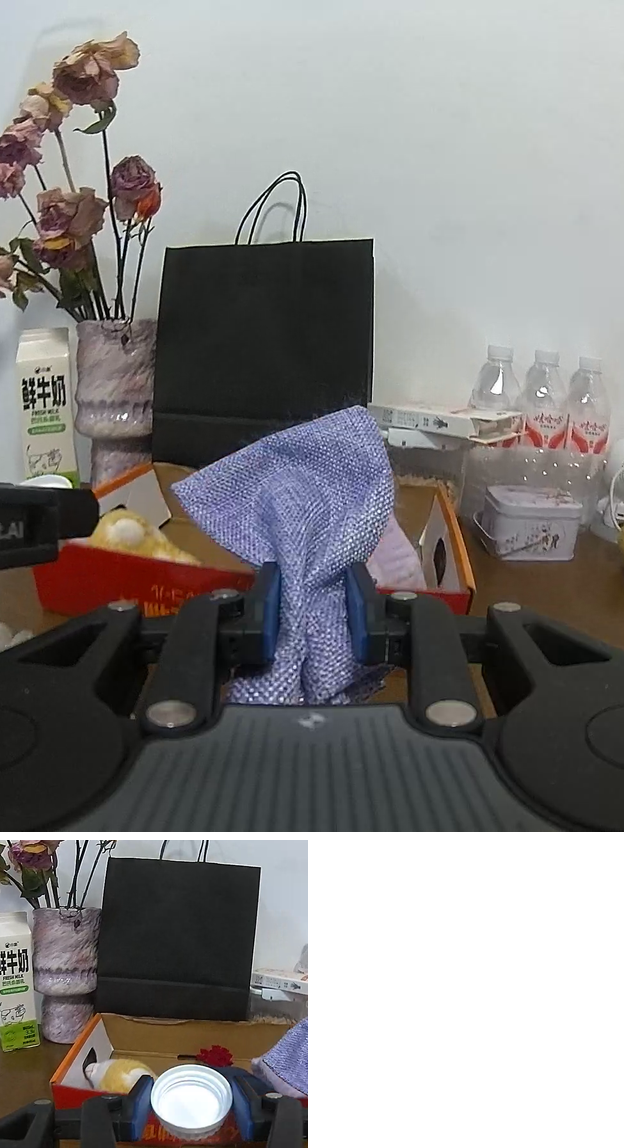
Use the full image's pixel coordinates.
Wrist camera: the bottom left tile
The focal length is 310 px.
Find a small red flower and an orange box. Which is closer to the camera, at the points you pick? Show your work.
Small red flower: at (215, 1055), depth ≈ 46.6 cm
Orange box: at (79, 1058), depth ≈ 35.7 cm
Depths: 35.7 < 46.6
Answer: orange box
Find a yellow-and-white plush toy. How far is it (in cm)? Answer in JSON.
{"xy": [118, 1075], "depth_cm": 29.8}
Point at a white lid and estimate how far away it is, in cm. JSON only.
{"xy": [191, 1100], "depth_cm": 13.0}
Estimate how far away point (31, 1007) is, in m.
0.481
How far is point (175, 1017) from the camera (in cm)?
51.7
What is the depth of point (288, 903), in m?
0.582
